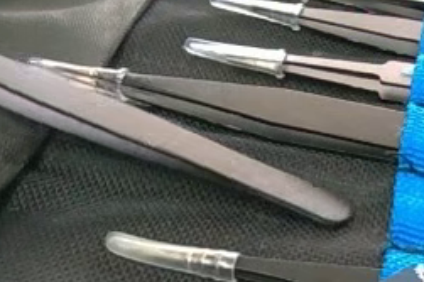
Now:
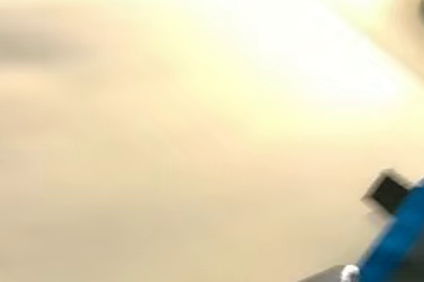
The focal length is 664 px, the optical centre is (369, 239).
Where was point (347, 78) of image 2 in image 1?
out of view
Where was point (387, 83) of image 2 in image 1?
out of view
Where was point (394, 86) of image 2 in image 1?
out of view
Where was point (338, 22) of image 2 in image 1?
out of view
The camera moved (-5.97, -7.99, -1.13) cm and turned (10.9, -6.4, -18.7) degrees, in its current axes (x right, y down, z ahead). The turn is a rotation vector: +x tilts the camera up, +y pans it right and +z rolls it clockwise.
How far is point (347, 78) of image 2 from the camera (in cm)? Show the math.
In image 1: out of view, so can't triangulate
Depth ≈ 33.4 cm
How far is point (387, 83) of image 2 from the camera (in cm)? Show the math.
In image 1: out of view, so can't triangulate
Depth ≈ 33.8 cm
